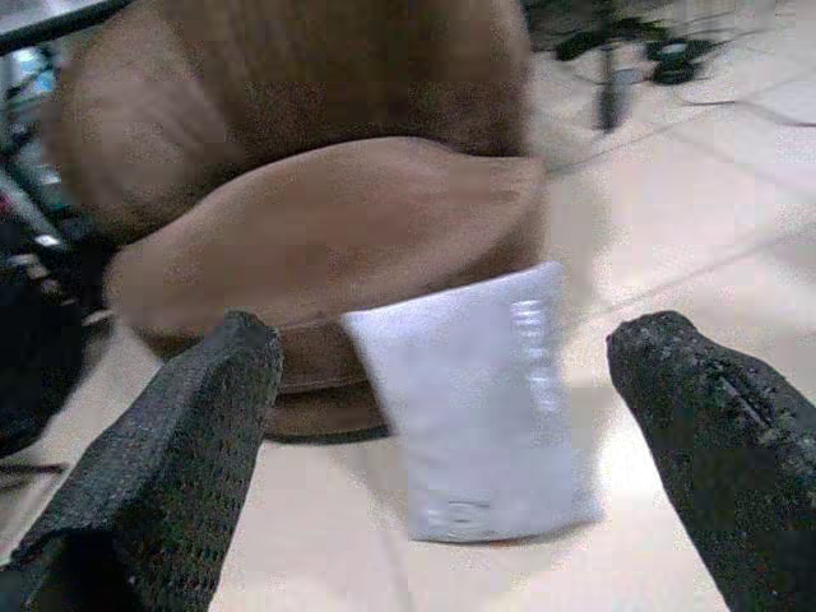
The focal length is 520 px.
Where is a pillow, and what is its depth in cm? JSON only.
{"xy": [480, 403], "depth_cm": 65.9}
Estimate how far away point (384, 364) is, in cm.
68.7
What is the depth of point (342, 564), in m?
0.805
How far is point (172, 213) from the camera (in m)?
0.984
